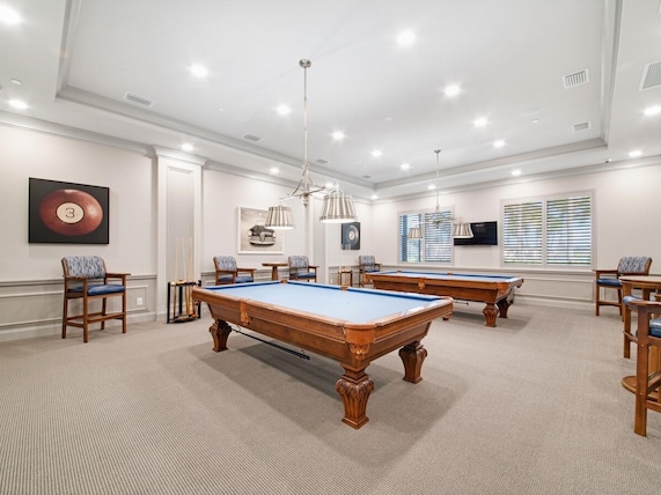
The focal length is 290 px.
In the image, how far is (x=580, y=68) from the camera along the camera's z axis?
3136 millimetres

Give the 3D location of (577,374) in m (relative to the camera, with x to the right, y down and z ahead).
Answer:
(2.34, 1.20, 2.77)

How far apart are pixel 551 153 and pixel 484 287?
10.6 feet

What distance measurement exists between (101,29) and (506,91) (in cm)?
434

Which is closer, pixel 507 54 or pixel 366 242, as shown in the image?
pixel 507 54

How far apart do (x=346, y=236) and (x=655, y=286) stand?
6.73 metres

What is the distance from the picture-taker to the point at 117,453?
170 cm

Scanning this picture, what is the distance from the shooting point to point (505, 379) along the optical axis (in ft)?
8.78

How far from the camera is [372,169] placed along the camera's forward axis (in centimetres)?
707

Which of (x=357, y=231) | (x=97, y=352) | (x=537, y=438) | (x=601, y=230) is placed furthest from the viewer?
(x=357, y=231)

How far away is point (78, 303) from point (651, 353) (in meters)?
6.84

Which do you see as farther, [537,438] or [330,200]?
[330,200]

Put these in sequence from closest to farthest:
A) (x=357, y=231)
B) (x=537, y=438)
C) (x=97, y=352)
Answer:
(x=537, y=438)
(x=97, y=352)
(x=357, y=231)

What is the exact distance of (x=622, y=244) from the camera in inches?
221

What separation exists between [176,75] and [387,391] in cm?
393

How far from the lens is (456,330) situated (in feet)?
14.3

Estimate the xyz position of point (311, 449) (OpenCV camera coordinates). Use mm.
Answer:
(-109, 1197, 1742)

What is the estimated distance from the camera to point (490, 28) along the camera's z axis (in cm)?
258

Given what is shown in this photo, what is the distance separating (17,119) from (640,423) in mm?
7042

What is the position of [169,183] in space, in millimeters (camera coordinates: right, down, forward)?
(-2819, -1126, 5170)

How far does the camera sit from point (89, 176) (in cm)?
450

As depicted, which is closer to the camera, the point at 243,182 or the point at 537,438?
the point at 537,438

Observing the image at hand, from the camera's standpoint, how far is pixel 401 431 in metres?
1.91
